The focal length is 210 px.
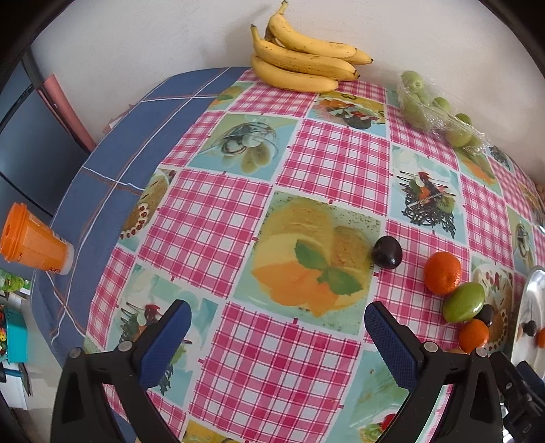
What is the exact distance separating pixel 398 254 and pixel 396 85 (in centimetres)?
38.2

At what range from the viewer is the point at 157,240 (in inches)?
8.16

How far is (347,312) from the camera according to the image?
0.167 m

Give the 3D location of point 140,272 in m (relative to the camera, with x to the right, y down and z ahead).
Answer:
(-0.150, 0.036, 0.194)

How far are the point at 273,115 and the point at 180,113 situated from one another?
183 mm

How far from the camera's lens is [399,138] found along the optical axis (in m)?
0.239

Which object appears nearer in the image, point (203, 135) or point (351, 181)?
point (351, 181)

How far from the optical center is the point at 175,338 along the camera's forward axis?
0.085 metres

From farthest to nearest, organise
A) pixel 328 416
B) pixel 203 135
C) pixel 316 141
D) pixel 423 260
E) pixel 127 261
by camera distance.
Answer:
1. pixel 203 135
2. pixel 316 141
3. pixel 127 261
4. pixel 423 260
5. pixel 328 416

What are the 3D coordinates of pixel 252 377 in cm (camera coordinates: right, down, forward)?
(-2.0, 11.7, 15.0)

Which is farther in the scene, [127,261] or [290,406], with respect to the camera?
[127,261]

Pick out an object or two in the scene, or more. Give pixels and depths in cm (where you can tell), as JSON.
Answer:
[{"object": "dark plum", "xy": [387, 252], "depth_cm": 16.2}, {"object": "orange cup", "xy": [32, 240]}]

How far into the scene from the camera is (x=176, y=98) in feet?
1.107

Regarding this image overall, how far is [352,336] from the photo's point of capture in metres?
0.158

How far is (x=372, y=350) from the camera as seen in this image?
0.495 ft

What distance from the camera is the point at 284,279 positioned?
0.600ft

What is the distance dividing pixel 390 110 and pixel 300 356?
38.7 cm

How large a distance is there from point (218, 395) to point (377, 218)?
23.0 centimetres
